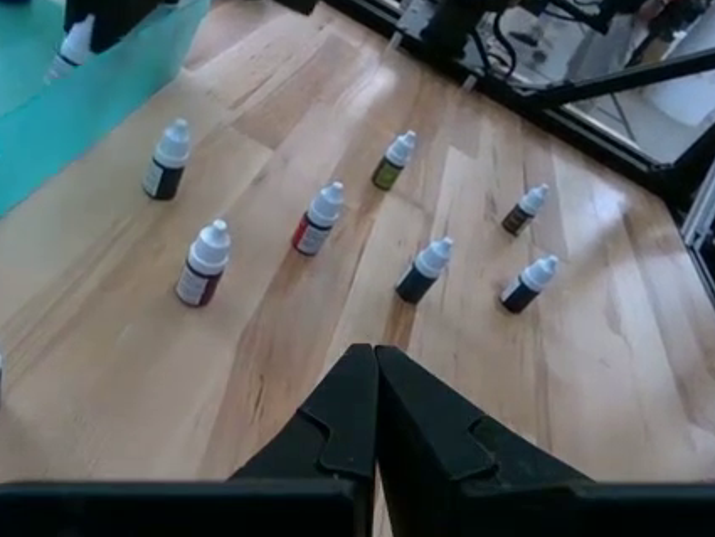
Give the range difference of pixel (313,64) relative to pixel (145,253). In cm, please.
26.1 cm

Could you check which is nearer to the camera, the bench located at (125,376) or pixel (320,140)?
The bench located at (125,376)

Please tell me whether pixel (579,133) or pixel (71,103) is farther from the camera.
Pixel (579,133)

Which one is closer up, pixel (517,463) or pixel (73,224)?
Pixel (517,463)

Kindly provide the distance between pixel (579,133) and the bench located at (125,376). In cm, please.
66.1 cm

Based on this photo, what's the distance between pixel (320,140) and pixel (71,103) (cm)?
21.1 cm

